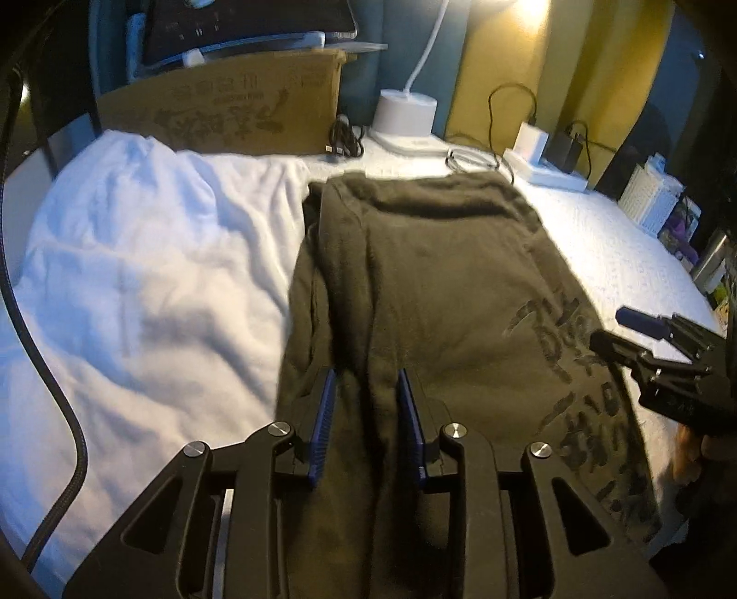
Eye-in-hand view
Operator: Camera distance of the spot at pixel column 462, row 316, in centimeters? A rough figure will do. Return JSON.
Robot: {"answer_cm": 16}
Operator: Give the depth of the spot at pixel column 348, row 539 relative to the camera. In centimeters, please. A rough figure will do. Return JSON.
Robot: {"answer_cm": 8}
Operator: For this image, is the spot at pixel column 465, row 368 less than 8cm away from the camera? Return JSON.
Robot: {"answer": false}
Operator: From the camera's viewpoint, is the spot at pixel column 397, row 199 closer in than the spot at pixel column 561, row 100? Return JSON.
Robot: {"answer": true}
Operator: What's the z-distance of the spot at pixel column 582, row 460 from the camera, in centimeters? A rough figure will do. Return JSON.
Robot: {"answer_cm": 10}
